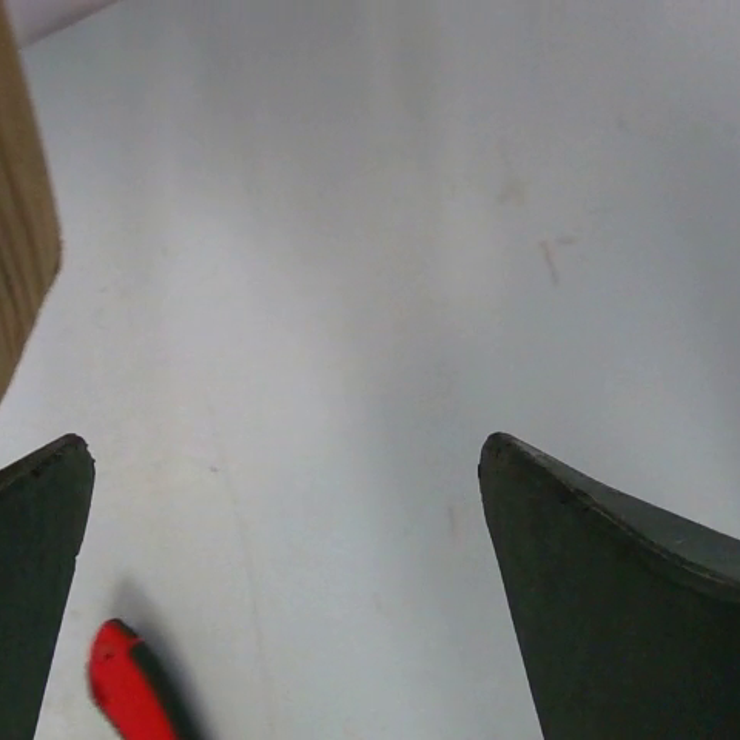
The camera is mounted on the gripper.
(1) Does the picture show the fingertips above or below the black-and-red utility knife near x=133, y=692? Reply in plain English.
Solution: The fingertips appear above the black-and-red utility knife near x=133, y=692 in the picture.
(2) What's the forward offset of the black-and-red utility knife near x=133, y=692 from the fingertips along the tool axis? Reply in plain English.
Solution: 0.008 m in the pointing direction.
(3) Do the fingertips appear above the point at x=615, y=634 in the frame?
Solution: Yes.
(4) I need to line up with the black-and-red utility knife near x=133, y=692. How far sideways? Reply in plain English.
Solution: 0.079 m to the left, approximately.
